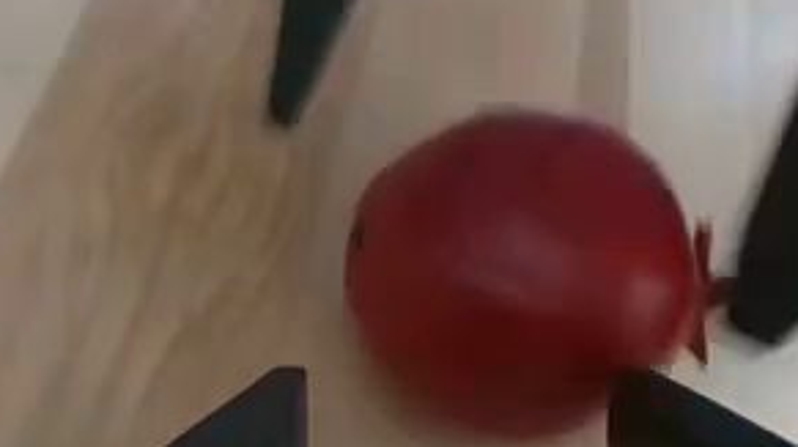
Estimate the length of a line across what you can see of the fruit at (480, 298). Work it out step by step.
Real size ≈ 4.6 cm
Edges: (379, 370), (660, 173)
Size in pixels = √((660 - 379)² + (370 - 173)²) = 343 px
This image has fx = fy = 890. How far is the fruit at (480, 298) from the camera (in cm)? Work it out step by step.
Depth = focal length · real size / size in pixels = 890 · 4.6 / 343 = 11.9 cm
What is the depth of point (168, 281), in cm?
13.3
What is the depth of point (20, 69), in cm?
13.7
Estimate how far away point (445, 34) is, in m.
0.17
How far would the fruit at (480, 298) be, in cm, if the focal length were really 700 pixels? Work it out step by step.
Depth = focal length · real size / size in pixels = 700 · 4.6 / 343 = 9.4 cm
